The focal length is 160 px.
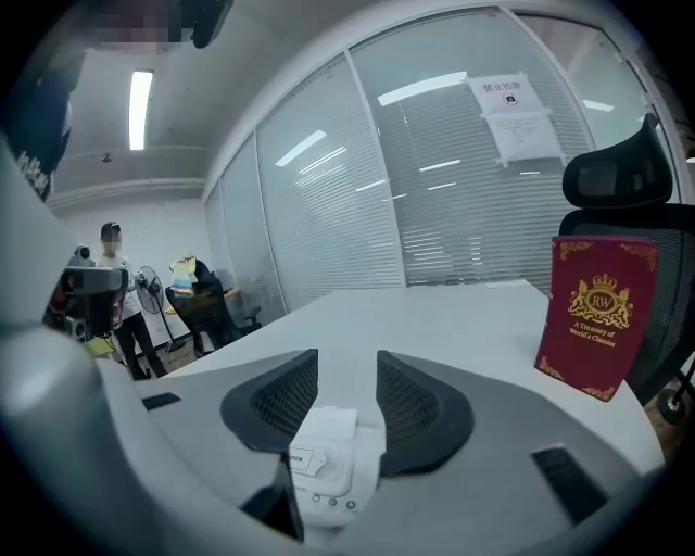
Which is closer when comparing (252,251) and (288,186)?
(288,186)

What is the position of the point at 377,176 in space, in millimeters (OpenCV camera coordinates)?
(143, -491, 753)

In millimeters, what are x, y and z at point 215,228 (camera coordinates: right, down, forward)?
(-2127, -733, 2173)

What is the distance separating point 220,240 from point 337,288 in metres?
2.20

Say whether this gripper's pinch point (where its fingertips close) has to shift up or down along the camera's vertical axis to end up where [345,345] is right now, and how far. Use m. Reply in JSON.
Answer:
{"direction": "down", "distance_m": 0.137}

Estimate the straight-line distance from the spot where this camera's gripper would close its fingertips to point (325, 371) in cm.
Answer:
27.7

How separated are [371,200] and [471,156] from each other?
1.659 ft

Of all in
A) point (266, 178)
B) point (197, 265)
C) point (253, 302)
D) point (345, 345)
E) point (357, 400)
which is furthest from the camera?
point (253, 302)

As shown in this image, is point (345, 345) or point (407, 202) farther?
point (407, 202)

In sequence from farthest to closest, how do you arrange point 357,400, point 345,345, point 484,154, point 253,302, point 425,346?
point 253,302 > point 484,154 > point 345,345 > point 425,346 > point 357,400

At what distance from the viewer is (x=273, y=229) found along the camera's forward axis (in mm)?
1304

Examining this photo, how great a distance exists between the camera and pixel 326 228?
1002 millimetres

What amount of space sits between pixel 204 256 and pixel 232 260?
1.26m

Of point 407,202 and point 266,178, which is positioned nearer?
point 407,202

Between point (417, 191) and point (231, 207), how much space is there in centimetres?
205.6

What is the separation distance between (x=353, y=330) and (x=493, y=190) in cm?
77.3

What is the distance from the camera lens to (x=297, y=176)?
102.8cm

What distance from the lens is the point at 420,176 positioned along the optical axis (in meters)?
0.65

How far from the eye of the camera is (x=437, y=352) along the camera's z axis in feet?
1.01

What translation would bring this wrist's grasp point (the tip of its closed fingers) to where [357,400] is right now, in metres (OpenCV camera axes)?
(0.022, 0.160, 0.134)

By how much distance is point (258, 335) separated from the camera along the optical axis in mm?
560

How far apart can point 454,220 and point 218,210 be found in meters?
2.81

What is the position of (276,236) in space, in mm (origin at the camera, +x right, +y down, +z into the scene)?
(-605, -320, 1299)

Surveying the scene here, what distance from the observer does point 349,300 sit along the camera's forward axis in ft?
2.62

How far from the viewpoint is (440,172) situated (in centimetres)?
59.9

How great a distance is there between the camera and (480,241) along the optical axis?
585 millimetres

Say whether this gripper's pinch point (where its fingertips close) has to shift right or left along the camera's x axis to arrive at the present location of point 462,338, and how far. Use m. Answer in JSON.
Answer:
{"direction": "right", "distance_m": 0.270}
